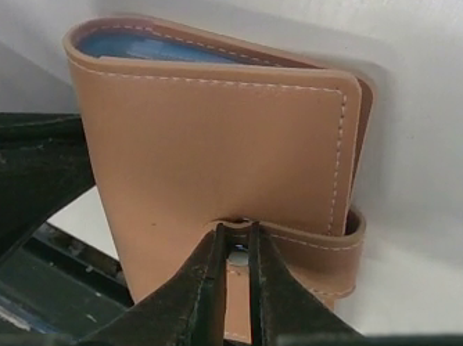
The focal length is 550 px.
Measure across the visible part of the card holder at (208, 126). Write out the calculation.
True size ≈ 7.0 cm
Opposite edges: (90, 156), (355, 166)
Size in the image = √((355 − 90)² + (166 − 156)²) = 265 px
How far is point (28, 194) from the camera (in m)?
0.151
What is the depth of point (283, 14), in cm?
12.3
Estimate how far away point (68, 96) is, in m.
0.170
